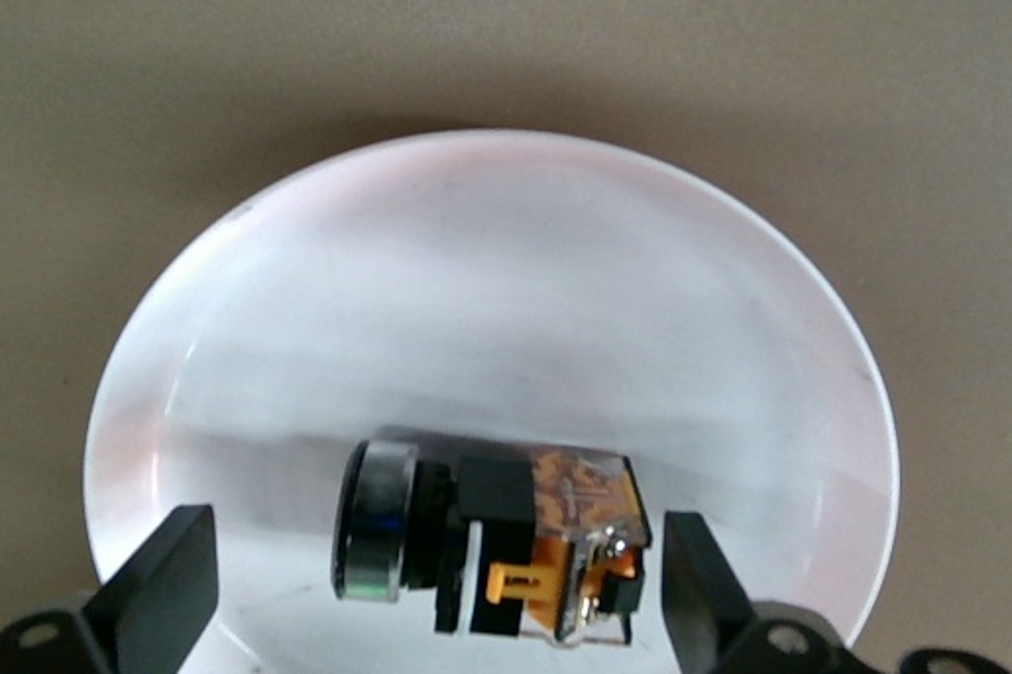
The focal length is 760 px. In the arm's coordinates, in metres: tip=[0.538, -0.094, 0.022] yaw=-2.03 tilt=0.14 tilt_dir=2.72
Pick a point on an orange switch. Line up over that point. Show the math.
Orange switch: pixel (492, 539)
Going straight down, the gripper lands at: (445, 529)
Gap right in the picture ≈ 0.009 m
Gap up in the picture ≈ 0.001 m
Picture right, in the arm's axes = (cos(yaw), sin(yaw)) = (cos(-2.03), sin(-2.03)) = (-0.443, -0.896)
Picture up, in the arm's axes = (-sin(yaw), cos(yaw)) = (0.896, -0.443)
Move = gap right * picture right + gap up * picture up = 0.009 * (-0.443, -0.896) + 0.001 * (0.896, -0.443) = (-0.003, -0.009) m
Goal = tip + move = (0.538, -0.094) + (-0.003, -0.009) = (0.535, -0.103) m
Distance to move = sqrt((-0.003)^2 + (-0.009)^2) = 0.009 m
Lined up already (within 0.02 m)? 0.009 < 0.02, so yes
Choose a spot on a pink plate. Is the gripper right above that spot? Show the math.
Pink plate: pixel (492, 270)
Going straight down, the gripper lands at: (445, 529)
Gap right in the picture ≈ 0.011 m
Gap up in the picture ≈ 0.051 m
Picture right, in the arm's axes = (cos(yaw), sin(yaw)) = (cos(-2.03), sin(-2.03)) = (-0.443, -0.896)
Picture up, in the arm's axes = (-sin(yaw), cos(yaw)) = (0.896, -0.443)
Move = gap right * picture right + gap up * picture up = 0.011 * (-0.443, -0.896) + 0.051 * (0.896, -0.443) = (0.041, -0.032) m
Goal = tip + move = (0.538, -0.094) + (0.041, -0.032) = (0.579, -0.126) m
Distance to move = sqrt(0.041^2 + (-0.032)^2) = 0.052 m
Lined up (within 0.02 m)? 0.052 >= 0.02, so no
